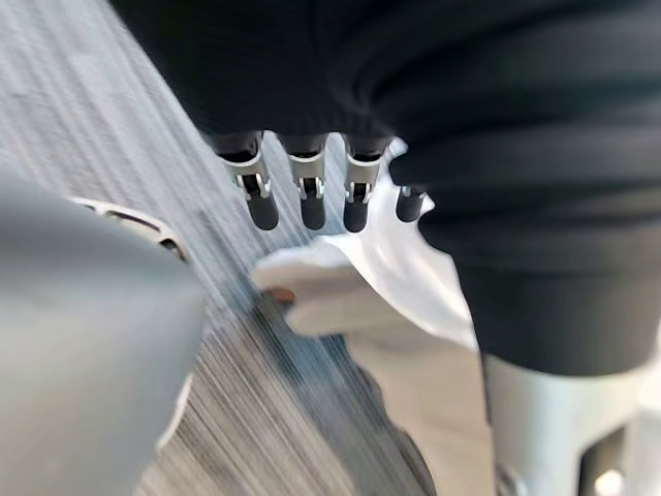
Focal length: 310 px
Say which is more distant from the camera: pixel <557, 140> or pixel <366, 111>.
a. pixel <366, 111> b. pixel <557, 140>

a

What's the depth to pixel <426, 236>?
a. 7 cm b. 4 cm

a

Estimate depth: pixel <106, 81>.
a. 160 cm b. 91 cm c. 51 cm

c

distance from pixel <106, 81> to pixel <46, 65>?
a. 2 cm b. 4 cm c. 15 cm d. 8 cm

d

Give an estimate of the distance between pixel <273, 79> and pixel <557, 140>.
a. 8 cm b. 12 cm c. 6 cm

c

Distance of pixel <545, 116> from the lens?
a. 3 cm b. 5 cm c. 2 cm d. 8 cm

b

Any idea how far pixel <426, 236> is from pixel <545, 116>?
a. 3 cm b. 16 cm c. 7 cm d. 35 cm

a

How far off is pixel <273, 79> from whoever took this picture?
a. 13 cm b. 7 cm

b

